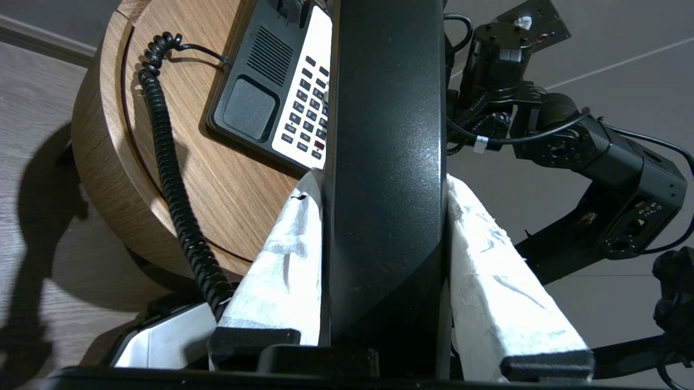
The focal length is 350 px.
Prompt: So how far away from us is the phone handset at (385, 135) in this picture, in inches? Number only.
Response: 3.8

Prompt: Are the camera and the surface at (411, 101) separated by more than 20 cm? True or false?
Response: false

